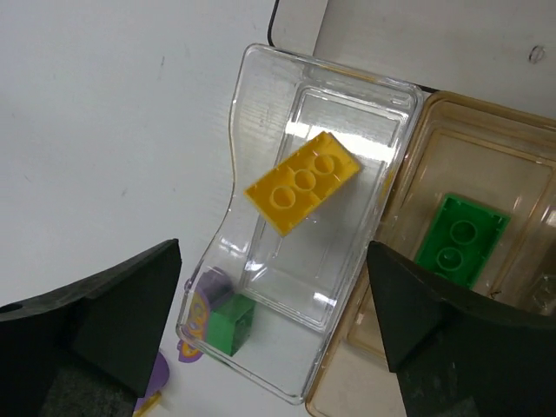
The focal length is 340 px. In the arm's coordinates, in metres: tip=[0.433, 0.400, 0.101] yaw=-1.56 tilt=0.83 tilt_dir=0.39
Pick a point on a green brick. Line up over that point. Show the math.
Green brick: pixel (466, 230)
Where the gripper would land: (321, 224)
Offset right in the image ≈ 0.081 m
Offset up in the image ≈ 0.003 m
Image right, in the arm's axes = (cos(yaw), sin(yaw)) = (cos(-1.56), sin(-1.56)) = (0.011, -1.000)
Image up, in the arm's axes = (-sin(yaw), cos(yaw)) = (1.000, 0.011)
Move = offset right * image right + offset up * image up = 0.081 * (0.011, -1.000) + 0.003 * (1.000, 0.011) = (0.004, -0.081) m
Goal = tip + move = (0.433, 0.400) + (0.004, -0.081) = (0.437, 0.319) m
Distance to move = sqrt(0.004^2 + (-0.081)^2) = 0.081 m
Lined up already (within 0.02 m)? 0.081 >= 0.02, so no
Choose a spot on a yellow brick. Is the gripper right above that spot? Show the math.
Yellow brick: pixel (290, 191)
Where the gripper would land: (321, 224)
Offset right in the image ≈ -0.009 m
Offset up in the image ≈ 0.022 m
Image right, in the arm's axes = (cos(yaw), sin(yaw)) = (cos(-1.56), sin(-1.56)) = (0.011, -1.000)
Image up, in the arm's axes = (-sin(yaw), cos(yaw)) = (1.000, 0.011)
Move = offset right * image right + offset up * image up = -0.009 * (0.011, -1.000) + 0.022 * (1.000, 0.011) = (0.022, 0.009) m
Goal = tip + move = (0.433, 0.400) + (0.022, 0.009) = (0.455, 0.409) m
Distance to move = sqrt(0.022^2 + 0.009^2) = 0.024 m
Lined up (within 0.02 m)? 0.024 >= 0.02, so no
